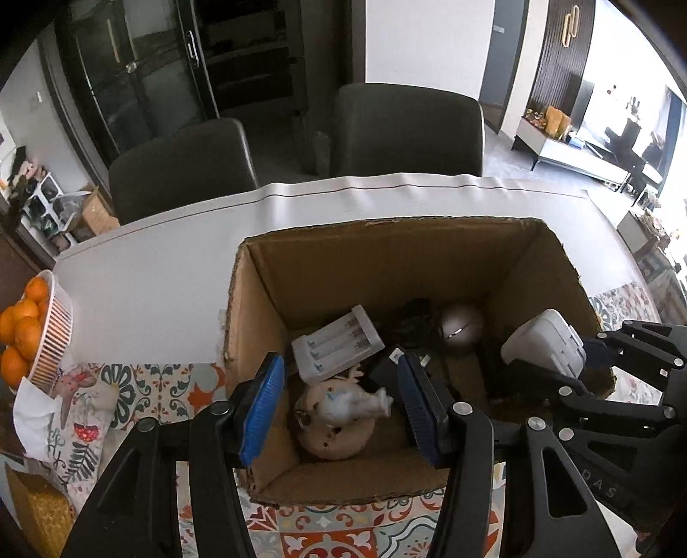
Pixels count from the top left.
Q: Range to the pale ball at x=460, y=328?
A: 9.5 inches
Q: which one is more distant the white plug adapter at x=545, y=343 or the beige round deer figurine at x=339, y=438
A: the beige round deer figurine
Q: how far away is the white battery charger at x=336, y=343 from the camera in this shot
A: 9.0 inches
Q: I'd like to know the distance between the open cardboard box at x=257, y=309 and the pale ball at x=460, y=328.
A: 7.5 inches
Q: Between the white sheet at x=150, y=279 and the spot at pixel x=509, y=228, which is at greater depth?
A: the white sheet at x=150, y=279
